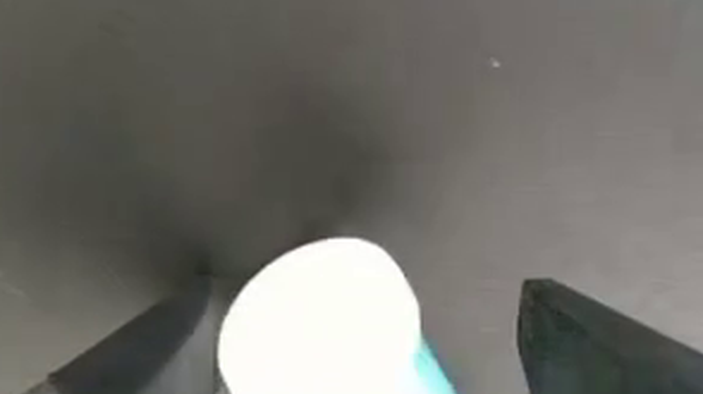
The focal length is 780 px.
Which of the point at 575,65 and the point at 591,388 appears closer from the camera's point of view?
the point at 591,388

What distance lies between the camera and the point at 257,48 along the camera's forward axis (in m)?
0.098

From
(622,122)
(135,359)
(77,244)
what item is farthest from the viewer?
(622,122)

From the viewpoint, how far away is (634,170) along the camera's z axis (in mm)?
133

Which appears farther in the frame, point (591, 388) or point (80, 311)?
point (80, 311)

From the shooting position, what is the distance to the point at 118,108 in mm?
95

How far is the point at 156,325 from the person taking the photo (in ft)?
0.277

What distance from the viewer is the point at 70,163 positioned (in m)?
0.095

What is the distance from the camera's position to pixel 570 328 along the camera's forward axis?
8.8 centimetres

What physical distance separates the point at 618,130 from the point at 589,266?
25 mm

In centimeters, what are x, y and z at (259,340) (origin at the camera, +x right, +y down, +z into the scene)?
(-1.2, 1.9, 10.0)

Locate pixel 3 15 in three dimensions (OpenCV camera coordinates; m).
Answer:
(-0.040, -0.021, 0.085)

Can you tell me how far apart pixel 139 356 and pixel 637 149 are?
0.090m

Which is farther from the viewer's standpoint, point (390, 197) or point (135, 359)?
point (390, 197)

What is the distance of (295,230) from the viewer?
112mm

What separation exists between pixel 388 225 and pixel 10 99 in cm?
5.7

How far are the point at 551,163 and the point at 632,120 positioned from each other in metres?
0.015

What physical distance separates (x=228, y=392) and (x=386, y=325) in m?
0.031

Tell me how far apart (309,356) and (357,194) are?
26 mm

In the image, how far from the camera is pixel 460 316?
0.432 feet

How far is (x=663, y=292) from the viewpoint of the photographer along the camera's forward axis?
14.8 cm

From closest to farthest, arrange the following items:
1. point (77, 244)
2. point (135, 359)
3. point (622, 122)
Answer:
point (135, 359), point (77, 244), point (622, 122)

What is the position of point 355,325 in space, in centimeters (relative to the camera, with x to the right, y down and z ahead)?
(0.0, 1.7, 10.2)
